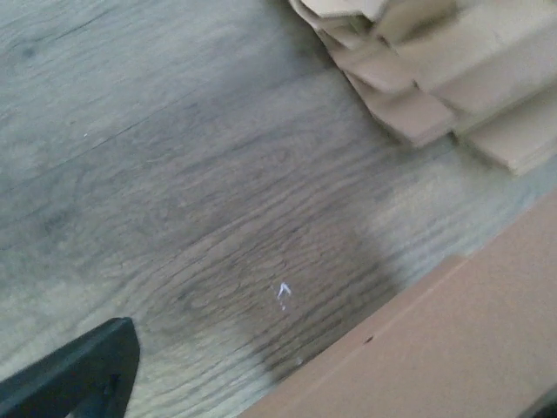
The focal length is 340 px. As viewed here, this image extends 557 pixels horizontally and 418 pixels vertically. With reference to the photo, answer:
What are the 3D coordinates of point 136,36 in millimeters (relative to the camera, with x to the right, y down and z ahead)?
(-157, -189, 364)

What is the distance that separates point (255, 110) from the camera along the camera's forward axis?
1.128 ft

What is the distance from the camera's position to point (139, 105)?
347 millimetres

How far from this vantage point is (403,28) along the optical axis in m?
0.329

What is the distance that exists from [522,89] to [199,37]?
0.329m

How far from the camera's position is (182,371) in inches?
11.61

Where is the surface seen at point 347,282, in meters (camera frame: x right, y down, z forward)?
(0.059, 0.064, 0.309)

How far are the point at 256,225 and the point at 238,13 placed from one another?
23.4 centimetres

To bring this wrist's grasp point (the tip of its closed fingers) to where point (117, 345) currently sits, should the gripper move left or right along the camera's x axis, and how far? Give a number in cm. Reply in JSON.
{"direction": "left", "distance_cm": 4.0}

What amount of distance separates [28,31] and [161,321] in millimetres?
344

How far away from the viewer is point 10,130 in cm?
34.3

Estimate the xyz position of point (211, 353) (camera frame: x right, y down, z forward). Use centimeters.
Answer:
(-6.2, 12.4, 29.8)

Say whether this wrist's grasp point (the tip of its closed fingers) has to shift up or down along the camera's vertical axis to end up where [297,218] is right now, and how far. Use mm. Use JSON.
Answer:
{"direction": "up", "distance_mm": 29}

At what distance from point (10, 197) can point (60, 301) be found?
117 millimetres

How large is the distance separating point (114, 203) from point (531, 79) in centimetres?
39.8

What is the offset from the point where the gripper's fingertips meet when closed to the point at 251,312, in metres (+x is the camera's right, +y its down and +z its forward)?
(-0.028, 0.055, 0.209)

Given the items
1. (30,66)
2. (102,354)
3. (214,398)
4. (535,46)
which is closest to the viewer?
(102,354)

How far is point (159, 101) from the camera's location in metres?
0.347

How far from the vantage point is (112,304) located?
30.7cm

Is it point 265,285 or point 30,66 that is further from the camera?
point 30,66

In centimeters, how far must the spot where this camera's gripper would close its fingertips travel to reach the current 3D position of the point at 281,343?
21.9

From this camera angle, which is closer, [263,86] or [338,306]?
[338,306]

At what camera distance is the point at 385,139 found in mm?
336

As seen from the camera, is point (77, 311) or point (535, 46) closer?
point (77, 311)

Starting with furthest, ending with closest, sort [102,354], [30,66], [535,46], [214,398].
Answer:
[30,66], [535,46], [214,398], [102,354]

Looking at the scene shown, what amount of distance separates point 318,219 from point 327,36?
0.603 ft

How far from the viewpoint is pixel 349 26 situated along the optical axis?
32.8 centimetres
